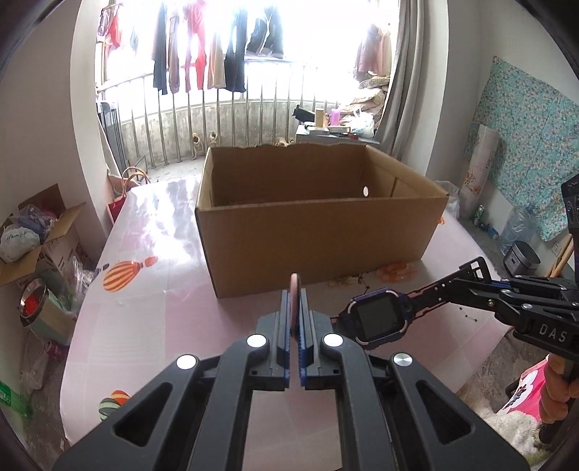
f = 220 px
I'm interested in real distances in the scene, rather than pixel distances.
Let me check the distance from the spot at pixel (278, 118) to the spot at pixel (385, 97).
roughly 1.17m
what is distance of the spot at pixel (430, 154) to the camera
roughly 1.31m
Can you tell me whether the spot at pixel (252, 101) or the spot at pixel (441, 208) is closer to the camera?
the spot at pixel (441, 208)
